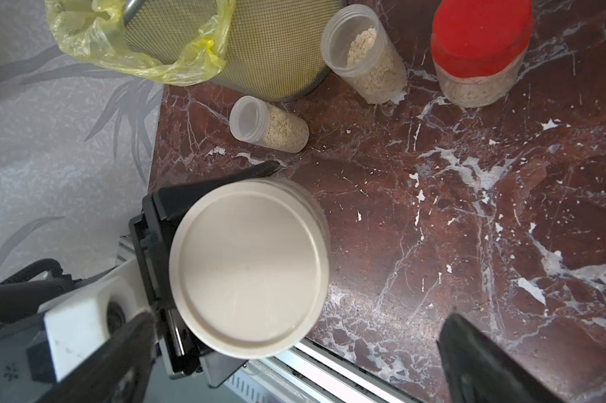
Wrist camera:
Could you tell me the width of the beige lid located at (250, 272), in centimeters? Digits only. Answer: 7.8
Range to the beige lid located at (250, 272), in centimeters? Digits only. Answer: 14.1
